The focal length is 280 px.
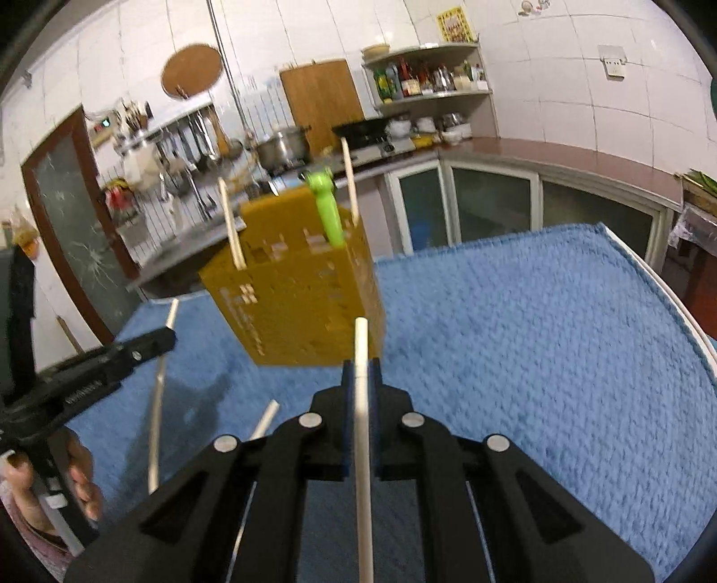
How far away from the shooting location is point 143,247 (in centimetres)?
124.4

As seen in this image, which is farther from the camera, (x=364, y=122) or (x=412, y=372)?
(x=364, y=122)

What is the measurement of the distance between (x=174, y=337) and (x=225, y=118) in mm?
1514

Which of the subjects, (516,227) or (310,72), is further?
(310,72)

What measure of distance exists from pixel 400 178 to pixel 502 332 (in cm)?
106.8

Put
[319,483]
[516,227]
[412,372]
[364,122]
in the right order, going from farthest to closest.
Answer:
[364,122] > [516,227] > [412,372] > [319,483]

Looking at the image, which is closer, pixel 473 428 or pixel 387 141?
pixel 473 428

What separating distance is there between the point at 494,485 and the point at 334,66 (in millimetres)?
1865

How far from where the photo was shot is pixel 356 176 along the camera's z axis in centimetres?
106.5

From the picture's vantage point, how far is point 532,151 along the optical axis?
0.893 m

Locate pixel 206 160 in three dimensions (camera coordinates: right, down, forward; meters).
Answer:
(-0.775, -0.680, 1.128)

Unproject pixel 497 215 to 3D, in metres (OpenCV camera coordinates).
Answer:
(0.615, -0.354, 1.085)

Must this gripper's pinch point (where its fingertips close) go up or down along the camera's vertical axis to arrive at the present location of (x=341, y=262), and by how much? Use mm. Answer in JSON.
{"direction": "up", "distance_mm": 60}

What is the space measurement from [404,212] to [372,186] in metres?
0.196

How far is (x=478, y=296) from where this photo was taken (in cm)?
30.5

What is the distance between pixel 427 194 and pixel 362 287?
3.894 ft

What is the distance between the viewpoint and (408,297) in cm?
33.9

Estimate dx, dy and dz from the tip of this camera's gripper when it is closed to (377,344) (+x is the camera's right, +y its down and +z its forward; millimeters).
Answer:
(16, 10, 129)

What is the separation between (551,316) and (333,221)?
0.801ft

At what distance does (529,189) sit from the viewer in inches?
32.65

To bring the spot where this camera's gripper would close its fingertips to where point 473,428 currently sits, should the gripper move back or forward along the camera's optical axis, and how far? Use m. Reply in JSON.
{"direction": "forward", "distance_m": 0.055}

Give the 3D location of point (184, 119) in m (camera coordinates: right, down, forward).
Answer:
(-0.916, -0.917, 1.014)

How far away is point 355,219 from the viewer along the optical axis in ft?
0.786

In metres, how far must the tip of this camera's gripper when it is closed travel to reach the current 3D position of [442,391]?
0.124

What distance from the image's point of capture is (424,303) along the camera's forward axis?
322mm

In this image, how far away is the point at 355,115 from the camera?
56.62 inches

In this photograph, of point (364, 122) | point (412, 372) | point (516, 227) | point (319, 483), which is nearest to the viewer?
point (319, 483)
